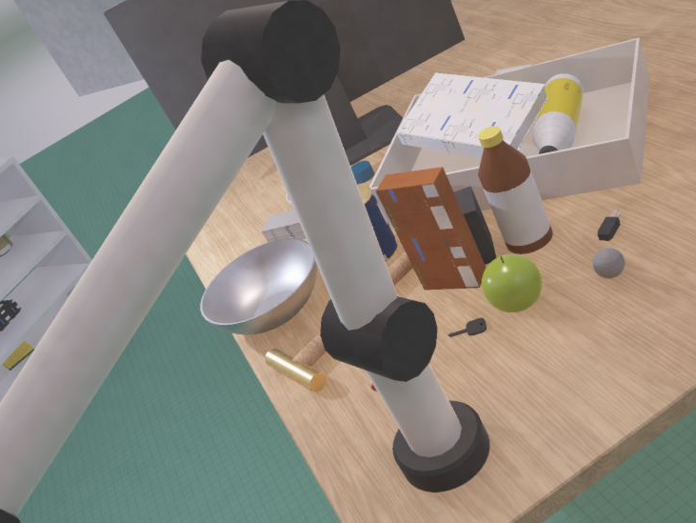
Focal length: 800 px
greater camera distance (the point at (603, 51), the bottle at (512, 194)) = point at (603, 51)
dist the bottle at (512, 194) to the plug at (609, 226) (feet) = 0.4
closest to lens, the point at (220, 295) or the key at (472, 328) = key at (472, 328)
